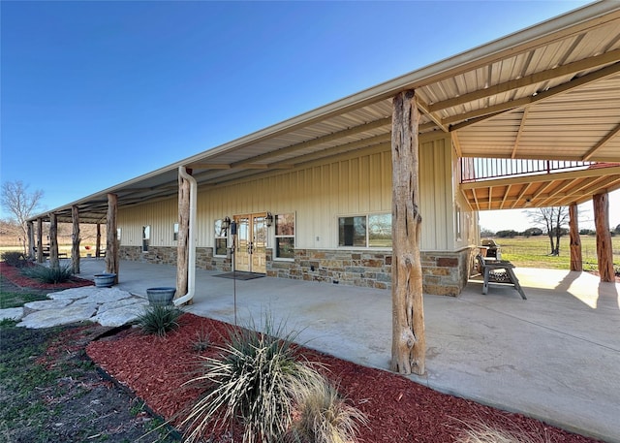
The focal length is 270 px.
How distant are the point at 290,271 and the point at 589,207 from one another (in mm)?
26320

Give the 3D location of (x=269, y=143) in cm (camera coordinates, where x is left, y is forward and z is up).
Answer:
(83, 567, 160)

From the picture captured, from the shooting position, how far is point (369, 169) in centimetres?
707

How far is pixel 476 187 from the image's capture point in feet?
25.6

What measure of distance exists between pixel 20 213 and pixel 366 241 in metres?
33.1

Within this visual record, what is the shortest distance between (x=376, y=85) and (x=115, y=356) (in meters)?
4.21

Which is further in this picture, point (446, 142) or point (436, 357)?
point (446, 142)

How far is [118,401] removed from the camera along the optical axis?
237 cm

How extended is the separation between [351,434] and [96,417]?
6.57 feet

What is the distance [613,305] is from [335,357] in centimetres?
601

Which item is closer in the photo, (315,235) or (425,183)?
(425,183)

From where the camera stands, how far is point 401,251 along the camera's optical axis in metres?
2.66

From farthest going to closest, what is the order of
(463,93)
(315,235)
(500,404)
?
(315,235), (463,93), (500,404)

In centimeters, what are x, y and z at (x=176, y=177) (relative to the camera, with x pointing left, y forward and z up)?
(394, 810, 129)

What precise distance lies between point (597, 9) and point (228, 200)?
34.0 ft

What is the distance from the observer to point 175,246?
1293 centimetres

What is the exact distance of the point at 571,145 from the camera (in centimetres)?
591

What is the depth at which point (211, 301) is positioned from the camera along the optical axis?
19.0 feet

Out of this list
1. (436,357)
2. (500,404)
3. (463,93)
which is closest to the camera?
(500,404)

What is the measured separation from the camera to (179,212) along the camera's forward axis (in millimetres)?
5801

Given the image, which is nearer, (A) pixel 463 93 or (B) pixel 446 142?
(A) pixel 463 93

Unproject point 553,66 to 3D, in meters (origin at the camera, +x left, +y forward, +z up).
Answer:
(-2.76, 3.11, 1.76)

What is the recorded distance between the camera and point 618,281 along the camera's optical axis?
27.4ft
